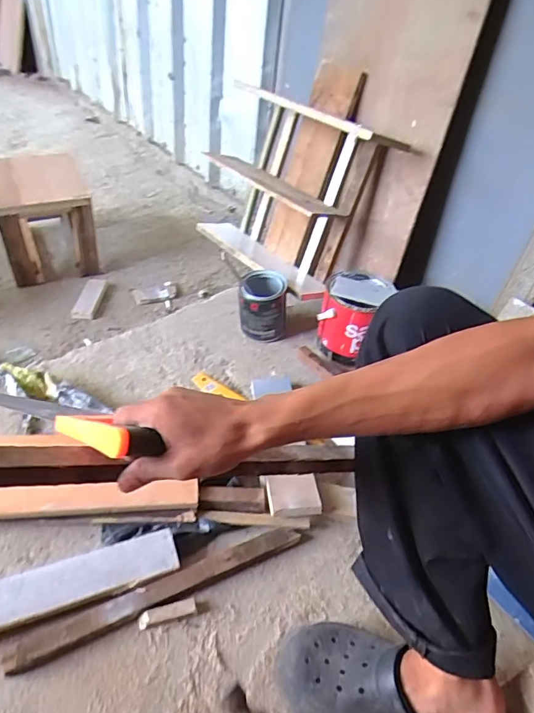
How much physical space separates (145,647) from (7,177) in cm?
106.5

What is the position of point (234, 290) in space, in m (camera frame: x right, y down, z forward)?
(-0.087, -0.176, 1.261)

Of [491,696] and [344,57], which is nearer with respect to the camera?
[491,696]

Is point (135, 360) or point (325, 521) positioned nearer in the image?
point (325, 521)

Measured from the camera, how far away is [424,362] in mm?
390

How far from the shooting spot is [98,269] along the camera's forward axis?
131.4cm

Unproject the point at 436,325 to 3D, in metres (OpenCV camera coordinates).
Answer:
(0.162, -0.030, 0.454)

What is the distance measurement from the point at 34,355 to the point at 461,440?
93.5cm

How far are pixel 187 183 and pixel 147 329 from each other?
909mm

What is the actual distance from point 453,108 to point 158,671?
1.073 m

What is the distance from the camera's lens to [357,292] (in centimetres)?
100.6

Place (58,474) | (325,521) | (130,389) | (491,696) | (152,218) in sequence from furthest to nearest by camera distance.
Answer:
(152,218), (130,389), (325,521), (491,696), (58,474)

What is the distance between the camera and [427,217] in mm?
1068

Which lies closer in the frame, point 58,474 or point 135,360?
point 58,474

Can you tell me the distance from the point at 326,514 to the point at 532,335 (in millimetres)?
494

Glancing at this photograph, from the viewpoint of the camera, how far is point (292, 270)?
1.246 m

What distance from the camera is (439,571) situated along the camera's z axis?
49.1 cm

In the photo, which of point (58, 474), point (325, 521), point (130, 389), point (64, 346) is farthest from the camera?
point (64, 346)

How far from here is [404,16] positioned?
965 mm

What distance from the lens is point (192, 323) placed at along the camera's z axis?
3.731 ft

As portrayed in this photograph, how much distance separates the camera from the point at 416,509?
0.492 metres

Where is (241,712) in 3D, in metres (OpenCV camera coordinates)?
(-0.025, 0.354, 0.471)

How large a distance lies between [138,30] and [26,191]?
89.5 cm
